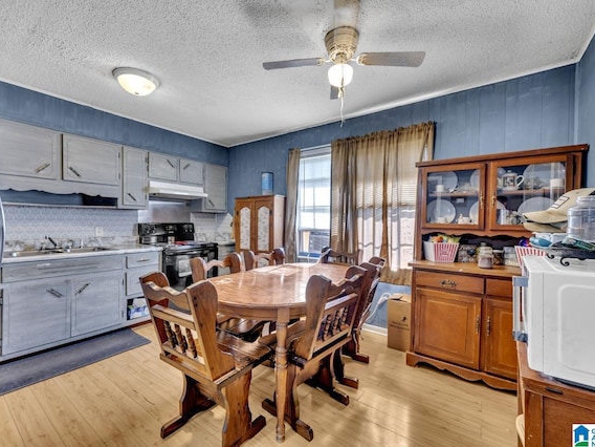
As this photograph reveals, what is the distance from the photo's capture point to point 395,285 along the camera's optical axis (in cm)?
320

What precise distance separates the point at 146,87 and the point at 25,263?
6.27ft

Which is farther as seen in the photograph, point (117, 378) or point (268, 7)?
point (117, 378)

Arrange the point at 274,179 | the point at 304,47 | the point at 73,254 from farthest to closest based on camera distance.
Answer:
the point at 274,179 → the point at 73,254 → the point at 304,47

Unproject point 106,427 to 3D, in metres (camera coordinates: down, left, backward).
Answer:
(1.26, 1.18, -1.74)

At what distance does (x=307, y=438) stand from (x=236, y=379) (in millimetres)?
608

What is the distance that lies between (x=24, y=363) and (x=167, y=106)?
284 cm

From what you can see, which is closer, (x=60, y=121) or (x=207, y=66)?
(x=207, y=66)

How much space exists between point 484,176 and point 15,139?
14.1ft

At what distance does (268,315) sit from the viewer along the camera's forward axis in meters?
1.51

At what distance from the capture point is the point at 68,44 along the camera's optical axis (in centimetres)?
208

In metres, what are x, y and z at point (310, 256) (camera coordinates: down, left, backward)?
(0.46, -0.19, -3.97)

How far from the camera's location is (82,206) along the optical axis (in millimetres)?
3229

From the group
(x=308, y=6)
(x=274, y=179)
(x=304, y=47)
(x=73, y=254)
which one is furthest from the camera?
(x=274, y=179)

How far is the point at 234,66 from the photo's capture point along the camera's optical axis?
2.37 meters

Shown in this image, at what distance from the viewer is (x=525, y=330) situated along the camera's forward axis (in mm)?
1094

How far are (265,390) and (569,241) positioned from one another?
2051 millimetres

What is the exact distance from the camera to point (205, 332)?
1.28 meters

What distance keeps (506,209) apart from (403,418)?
179cm

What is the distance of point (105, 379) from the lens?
2.27 metres

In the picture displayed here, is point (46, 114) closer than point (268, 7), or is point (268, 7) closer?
point (268, 7)

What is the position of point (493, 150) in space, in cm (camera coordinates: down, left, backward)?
(-67, -182, -261)

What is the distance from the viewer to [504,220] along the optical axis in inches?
90.9
